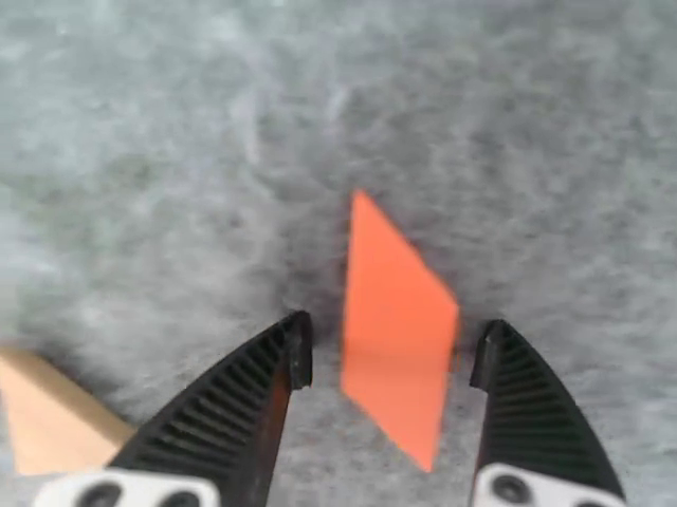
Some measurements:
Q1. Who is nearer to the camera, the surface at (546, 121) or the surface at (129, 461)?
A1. The surface at (129, 461).

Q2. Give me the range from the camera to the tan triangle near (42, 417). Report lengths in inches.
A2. Approximately 4.7 in.

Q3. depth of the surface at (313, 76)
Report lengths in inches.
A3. Approximately 4.1 in.

